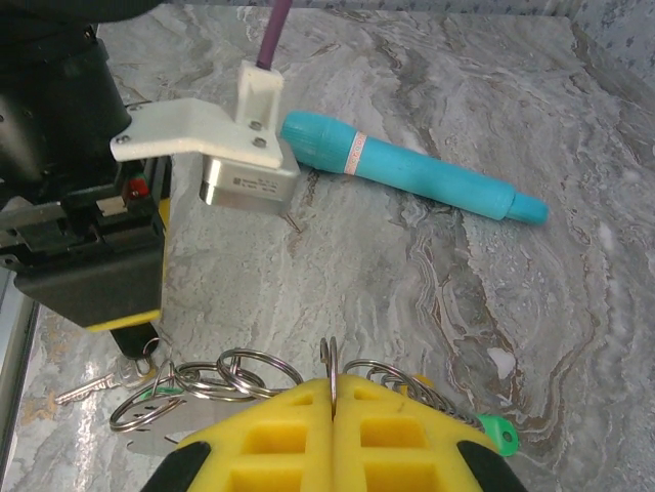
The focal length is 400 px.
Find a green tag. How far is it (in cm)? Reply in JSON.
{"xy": [501, 424], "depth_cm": 22.6}
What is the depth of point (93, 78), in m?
0.148
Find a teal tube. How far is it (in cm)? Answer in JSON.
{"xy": [325, 144], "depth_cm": 32.8}
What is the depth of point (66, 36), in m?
0.137
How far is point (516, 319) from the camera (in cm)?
29.0
